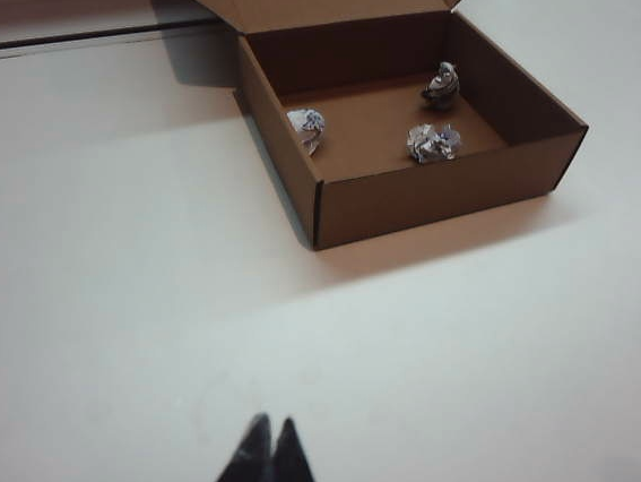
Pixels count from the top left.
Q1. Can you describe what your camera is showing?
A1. An open brown cardboard box with three crumpled paper balls inside sits on a white surface, with dark gripper tips at the bottom of the view.

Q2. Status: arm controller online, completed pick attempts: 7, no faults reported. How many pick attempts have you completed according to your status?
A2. 7 pick attempts

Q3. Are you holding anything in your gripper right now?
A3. No, the gripper isn't holding anything.

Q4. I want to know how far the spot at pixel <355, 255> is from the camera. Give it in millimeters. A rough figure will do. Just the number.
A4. 351

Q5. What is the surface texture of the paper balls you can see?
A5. Crumpled and wrinkled

